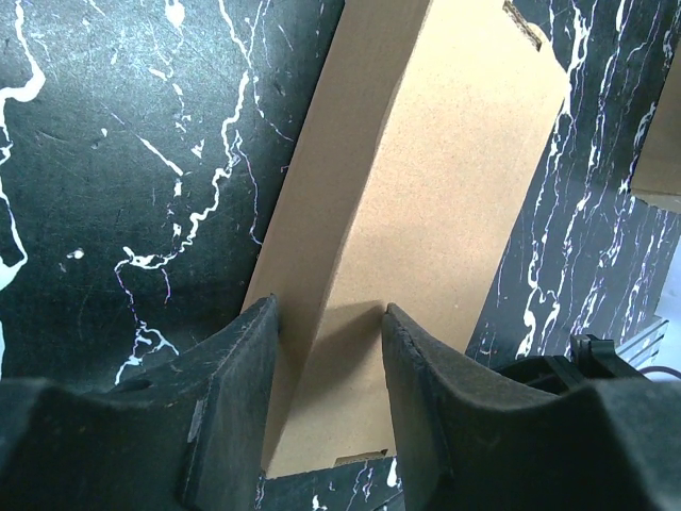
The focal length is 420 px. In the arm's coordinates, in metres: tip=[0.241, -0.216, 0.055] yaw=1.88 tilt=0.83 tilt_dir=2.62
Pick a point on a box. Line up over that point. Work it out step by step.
Box: pixel (438, 95)
Going straight down, the gripper lands at: (327, 311)
Offset right in the picture ≈ 0.033 m
Offset up in the picture ≈ 0.073 m
Picture right, in the arm's axes = (cos(yaw), sin(yaw)) = (cos(1.88), sin(1.88)) = (-0.304, 0.953)
Picture up, in the arm's axes = (-sin(yaw), cos(yaw)) = (-0.953, -0.304)
Move = offset right * picture right + offset up * picture up = 0.033 * (-0.304, 0.953) + 0.073 * (-0.953, -0.304) = (-0.080, 0.009) m
Goal = tip + move = (0.241, -0.216) + (-0.080, 0.009) = (0.161, -0.207) m
Length of the move = sqrt((-0.080)^2 + 0.009^2) = 0.081 m
Lined up to begin with (within 0.02 m)? 0.081 >= 0.02, so no
